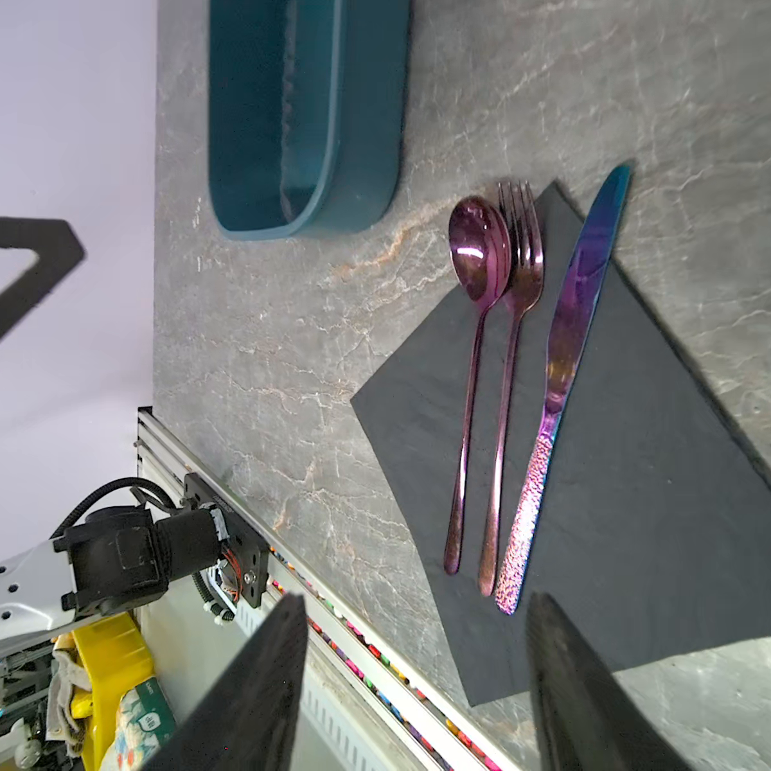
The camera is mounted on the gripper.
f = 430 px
(1) Need the left-right offset of the fork near (x=517, y=207) wrt the fingertips.
Solution: 57 mm to the right, approximately.
(2) How far should the end effector advance along its axis to be level with the spoon handle near (x=461, y=475)?
Solution: Around 146 mm forward.
(3) Teleop check — nudging the hand 80 mm forward, would it still be short of the fork near (x=517, y=207)? Answer yes or no.
Solution: Yes
(4) The spoon handle near (x=461, y=475) left of the gripper? Answer yes or no.
Solution: No
